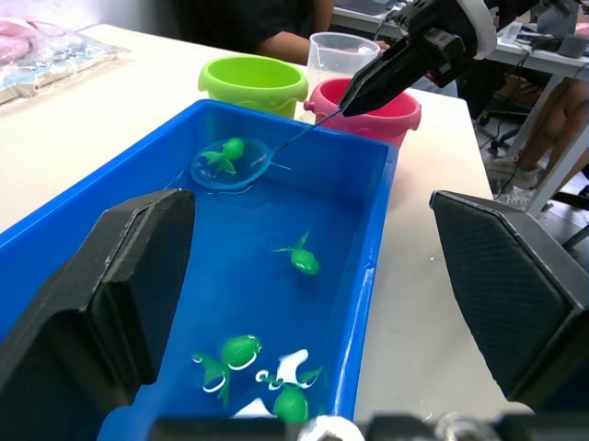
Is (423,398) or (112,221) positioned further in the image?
(423,398)

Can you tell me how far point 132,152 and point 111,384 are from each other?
0.227 metres

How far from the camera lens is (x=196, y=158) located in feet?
1.131

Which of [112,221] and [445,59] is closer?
[112,221]

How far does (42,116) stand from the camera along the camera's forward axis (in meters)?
0.445

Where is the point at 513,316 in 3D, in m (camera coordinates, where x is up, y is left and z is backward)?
(-0.018, -0.041, -0.066)

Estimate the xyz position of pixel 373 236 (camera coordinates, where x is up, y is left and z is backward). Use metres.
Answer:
(-0.010, -0.049, -0.221)

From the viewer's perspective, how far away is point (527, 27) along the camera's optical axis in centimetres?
131.9

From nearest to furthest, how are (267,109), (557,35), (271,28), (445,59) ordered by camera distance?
1. (445,59)
2. (267,109)
3. (271,28)
4. (557,35)

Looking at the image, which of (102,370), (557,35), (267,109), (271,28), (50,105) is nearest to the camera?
(102,370)

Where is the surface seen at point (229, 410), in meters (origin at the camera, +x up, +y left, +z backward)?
(-0.098, 0.033, -0.186)

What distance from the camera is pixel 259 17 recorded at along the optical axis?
0.881m

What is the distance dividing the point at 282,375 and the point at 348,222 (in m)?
0.156

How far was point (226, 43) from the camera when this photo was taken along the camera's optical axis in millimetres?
937

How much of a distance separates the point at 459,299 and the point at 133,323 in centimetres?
7.2

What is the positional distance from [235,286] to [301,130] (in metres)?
0.146

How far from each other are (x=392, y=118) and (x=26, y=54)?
1.843ft

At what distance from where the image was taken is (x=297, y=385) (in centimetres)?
20.0

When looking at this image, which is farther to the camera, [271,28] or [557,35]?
[557,35]

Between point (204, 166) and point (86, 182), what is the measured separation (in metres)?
0.130

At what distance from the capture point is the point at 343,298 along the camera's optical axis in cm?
24.9

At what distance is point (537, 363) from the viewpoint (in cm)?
6.2

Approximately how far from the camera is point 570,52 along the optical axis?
1.077m
